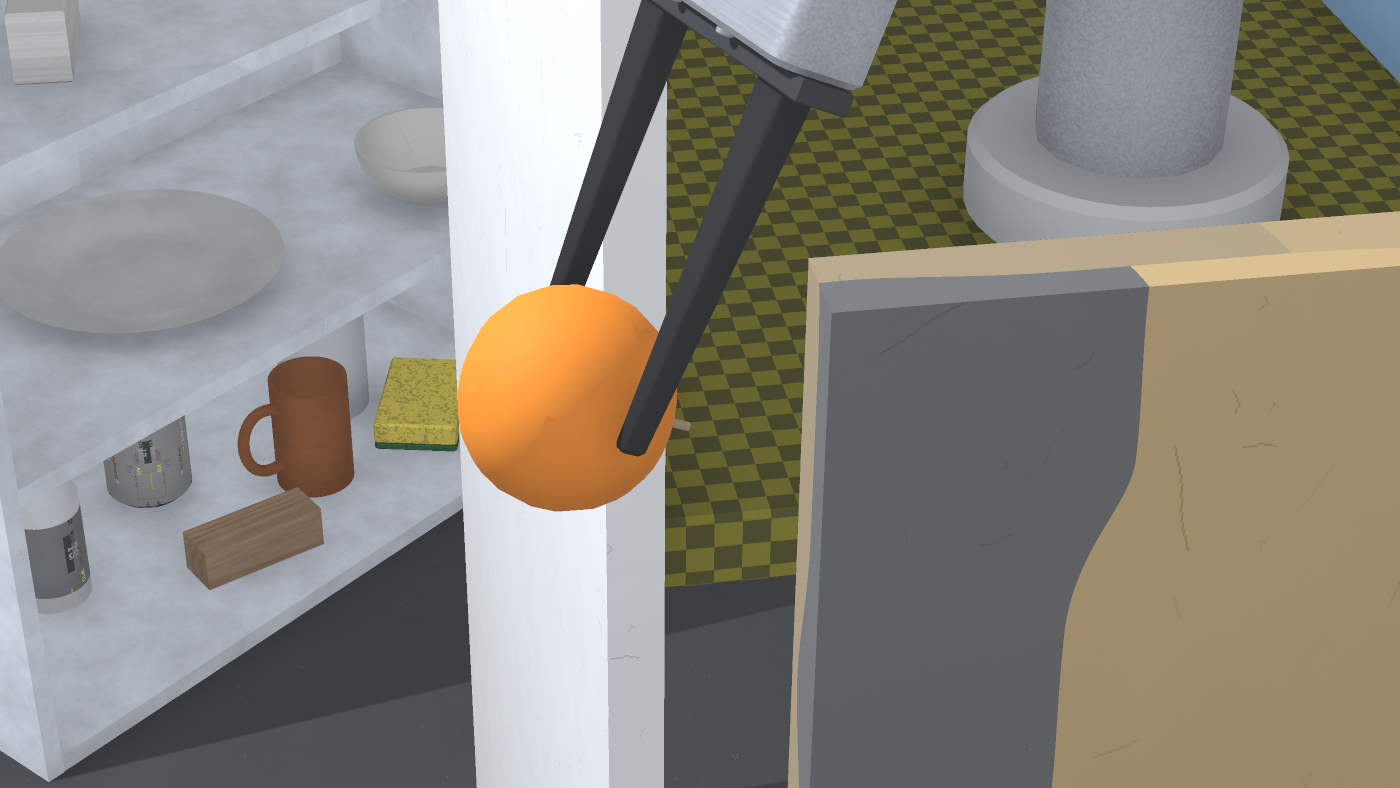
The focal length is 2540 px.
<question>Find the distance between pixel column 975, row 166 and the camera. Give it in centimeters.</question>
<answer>103.0</answer>
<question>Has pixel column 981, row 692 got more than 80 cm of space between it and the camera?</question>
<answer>No.</answer>
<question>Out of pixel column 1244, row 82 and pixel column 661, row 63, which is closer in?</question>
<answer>pixel column 661, row 63</answer>
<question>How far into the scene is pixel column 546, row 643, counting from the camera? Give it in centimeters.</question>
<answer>113.2</answer>
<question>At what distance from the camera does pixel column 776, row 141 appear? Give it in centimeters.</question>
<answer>62.2</answer>
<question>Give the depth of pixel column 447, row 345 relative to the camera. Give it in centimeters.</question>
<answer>238.1</answer>
